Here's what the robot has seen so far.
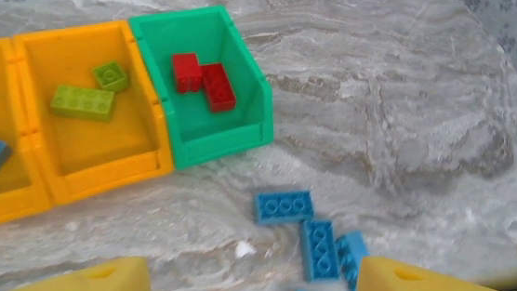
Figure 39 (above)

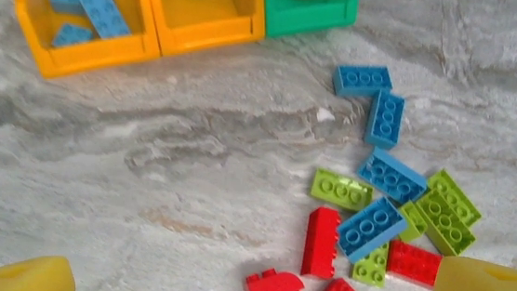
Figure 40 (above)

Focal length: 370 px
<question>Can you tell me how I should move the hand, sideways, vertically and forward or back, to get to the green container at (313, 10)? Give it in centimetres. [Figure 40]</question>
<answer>right 7.1 centimetres, up 2.6 centimetres, forward 38.3 centimetres</answer>
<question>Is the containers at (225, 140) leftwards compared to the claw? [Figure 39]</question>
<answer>yes</answer>
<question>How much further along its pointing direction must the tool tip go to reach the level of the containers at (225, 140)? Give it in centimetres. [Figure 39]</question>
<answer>approx. 29.7 centimetres</answer>
